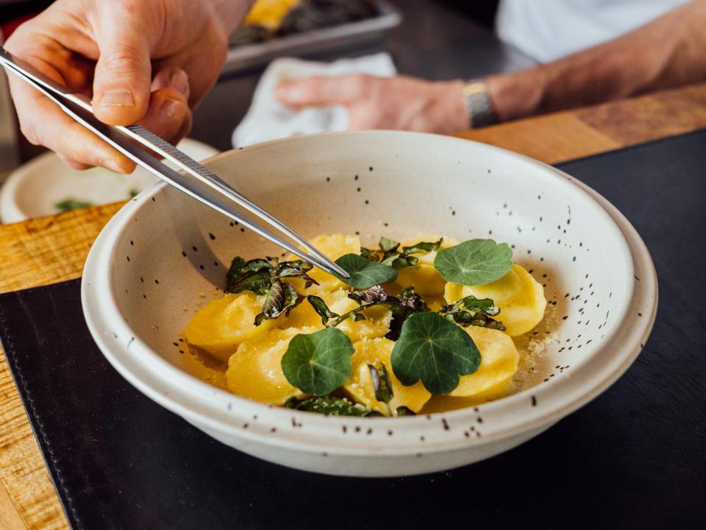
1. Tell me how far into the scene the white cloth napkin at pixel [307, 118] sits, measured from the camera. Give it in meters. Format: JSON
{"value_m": 0.917}
